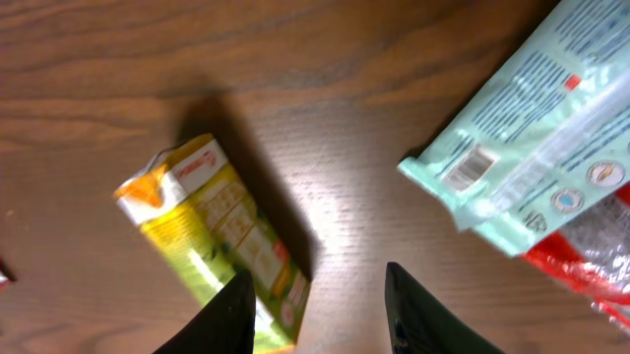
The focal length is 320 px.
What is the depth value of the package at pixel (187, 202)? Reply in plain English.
Relative to the camera, the package at pixel (187, 202) sits at a depth of 6.6 inches.
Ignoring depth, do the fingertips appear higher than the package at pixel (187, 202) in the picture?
No.
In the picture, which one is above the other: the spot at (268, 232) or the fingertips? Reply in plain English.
In the picture, the spot at (268, 232) is above the fingertips.
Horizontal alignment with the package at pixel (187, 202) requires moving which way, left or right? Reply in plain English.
With the gripper as reference, the package at pixel (187, 202) sits to the left.
